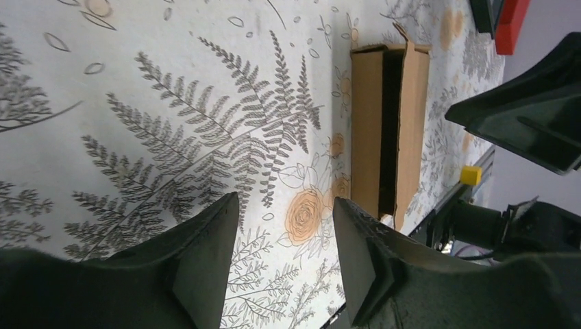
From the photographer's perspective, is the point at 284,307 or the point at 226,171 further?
the point at 284,307

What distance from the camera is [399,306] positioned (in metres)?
0.060

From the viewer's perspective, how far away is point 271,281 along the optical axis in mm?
195

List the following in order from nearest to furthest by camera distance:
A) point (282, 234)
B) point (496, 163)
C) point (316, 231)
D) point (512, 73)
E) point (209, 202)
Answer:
point (209, 202)
point (282, 234)
point (316, 231)
point (512, 73)
point (496, 163)

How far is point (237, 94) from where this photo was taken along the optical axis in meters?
0.150

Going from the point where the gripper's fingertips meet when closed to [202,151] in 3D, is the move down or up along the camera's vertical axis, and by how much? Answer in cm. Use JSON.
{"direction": "up", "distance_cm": 2.7}

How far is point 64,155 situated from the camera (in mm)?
103

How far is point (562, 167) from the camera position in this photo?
0.220 metres

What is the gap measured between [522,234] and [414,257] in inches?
16.47

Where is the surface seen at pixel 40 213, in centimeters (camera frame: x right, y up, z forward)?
(-8.7, -1.6, 10.0)

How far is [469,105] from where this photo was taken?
246 mm

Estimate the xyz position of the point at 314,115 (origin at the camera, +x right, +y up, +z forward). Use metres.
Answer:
(0.015, 0.035, 0.196)

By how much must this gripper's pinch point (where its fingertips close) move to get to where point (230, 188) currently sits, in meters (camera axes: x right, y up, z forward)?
(-0.031, 0.007, 0.008)

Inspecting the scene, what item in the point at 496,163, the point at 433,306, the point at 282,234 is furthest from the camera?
the point at 496,163

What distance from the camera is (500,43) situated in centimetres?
51.2

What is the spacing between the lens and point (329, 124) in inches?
8.26

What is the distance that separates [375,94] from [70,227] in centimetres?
19.0

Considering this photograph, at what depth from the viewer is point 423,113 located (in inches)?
10.01

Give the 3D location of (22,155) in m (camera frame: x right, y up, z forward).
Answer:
(-0.088, 0.004, 0.095)

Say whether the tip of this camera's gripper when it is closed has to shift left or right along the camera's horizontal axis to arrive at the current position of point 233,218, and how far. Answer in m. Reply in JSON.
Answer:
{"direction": "left", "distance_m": 0.024}

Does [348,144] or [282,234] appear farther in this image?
[348,144]

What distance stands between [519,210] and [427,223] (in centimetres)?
13.2

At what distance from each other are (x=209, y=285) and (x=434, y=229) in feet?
1.309

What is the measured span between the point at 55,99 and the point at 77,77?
10 mm

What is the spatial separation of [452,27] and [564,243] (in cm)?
30.2

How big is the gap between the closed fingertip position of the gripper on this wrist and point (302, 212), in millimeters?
58

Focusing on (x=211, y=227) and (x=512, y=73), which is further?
(x=512, y=73)
